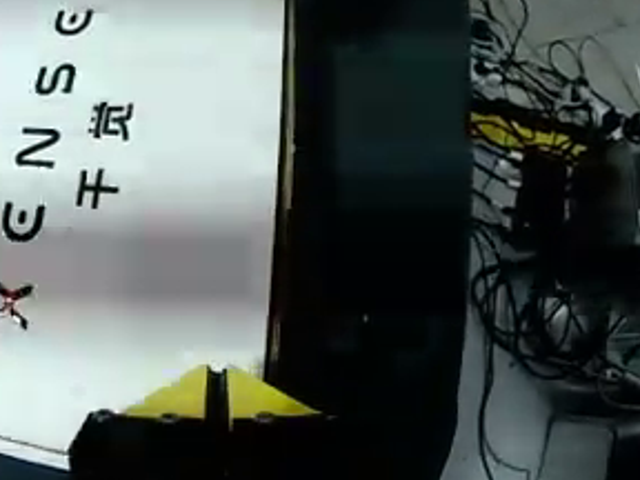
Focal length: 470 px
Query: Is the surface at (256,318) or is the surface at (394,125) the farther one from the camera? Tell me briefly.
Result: Farther: the surface at (394,125)
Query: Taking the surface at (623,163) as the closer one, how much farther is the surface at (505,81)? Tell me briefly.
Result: Just about 13.3 inches.
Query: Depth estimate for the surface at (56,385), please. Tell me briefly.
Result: 4.5 inches, roughly.
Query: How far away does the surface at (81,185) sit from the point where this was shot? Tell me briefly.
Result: Around 4.9 inches.
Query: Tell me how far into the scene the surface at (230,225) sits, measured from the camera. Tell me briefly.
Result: Estimated at 5.3 inches.
